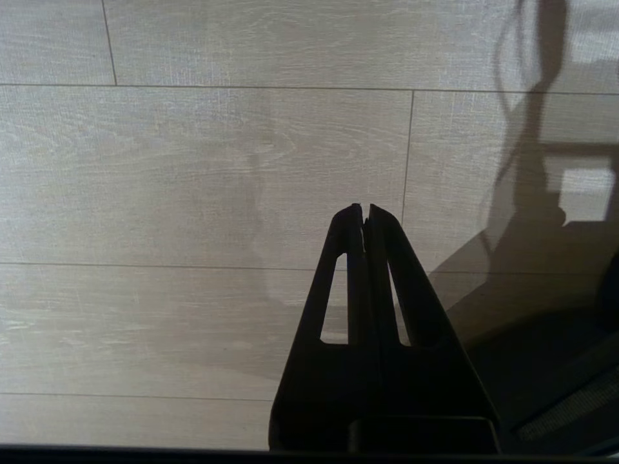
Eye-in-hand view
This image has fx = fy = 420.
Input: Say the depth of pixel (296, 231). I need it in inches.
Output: 18.2
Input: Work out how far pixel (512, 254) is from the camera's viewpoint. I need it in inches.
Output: 18.0
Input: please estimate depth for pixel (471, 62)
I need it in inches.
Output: 15.2
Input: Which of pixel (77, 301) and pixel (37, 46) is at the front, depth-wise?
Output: pixel (37, 46)
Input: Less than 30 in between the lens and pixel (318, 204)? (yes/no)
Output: yes
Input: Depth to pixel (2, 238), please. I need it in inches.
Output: 19.3
